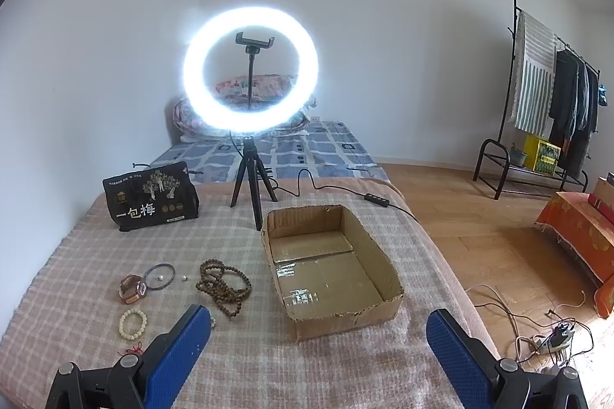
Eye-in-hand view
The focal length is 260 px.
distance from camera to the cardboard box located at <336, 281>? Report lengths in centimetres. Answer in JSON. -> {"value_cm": 43.5}
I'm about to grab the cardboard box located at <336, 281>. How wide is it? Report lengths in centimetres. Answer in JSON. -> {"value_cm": 18.8}
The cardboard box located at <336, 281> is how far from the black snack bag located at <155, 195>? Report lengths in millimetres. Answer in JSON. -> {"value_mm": 459}
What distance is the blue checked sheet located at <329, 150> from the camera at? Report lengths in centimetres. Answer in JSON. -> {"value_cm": 113.0}
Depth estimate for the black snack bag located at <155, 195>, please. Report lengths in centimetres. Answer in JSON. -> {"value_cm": 53.3}
